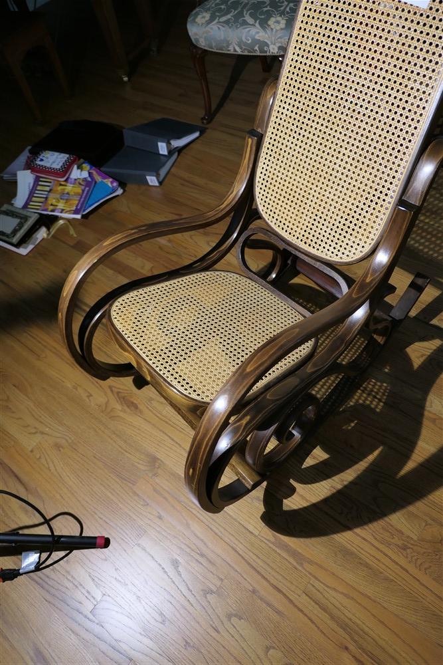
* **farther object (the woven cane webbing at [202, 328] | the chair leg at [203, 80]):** the chair leg
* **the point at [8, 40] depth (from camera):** 2.29 m
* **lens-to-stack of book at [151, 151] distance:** 2.24 m
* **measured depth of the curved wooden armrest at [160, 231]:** 1.41 m
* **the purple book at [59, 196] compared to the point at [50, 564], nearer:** the point at [50, 564]
